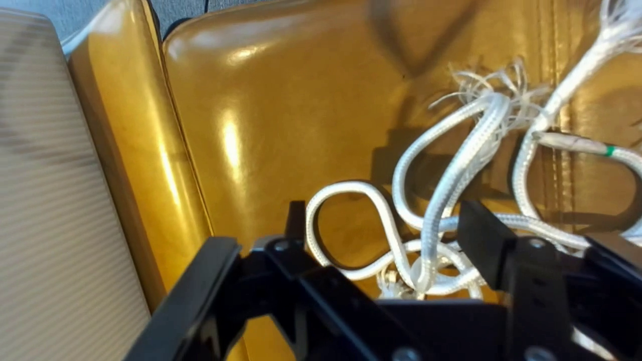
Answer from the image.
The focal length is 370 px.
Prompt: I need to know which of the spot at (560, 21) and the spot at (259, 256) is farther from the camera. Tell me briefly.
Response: My answer is the spot at (560, 21).

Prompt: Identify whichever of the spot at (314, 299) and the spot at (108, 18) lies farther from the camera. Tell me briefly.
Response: My answer is the spot at (108, 18).

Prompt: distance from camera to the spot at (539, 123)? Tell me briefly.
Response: 7.1 inches, roughly.

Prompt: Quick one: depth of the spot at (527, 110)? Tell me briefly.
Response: Approximately 7.1 inches.

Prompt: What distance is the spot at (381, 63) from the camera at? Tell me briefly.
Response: Depth: 7.9 inches.

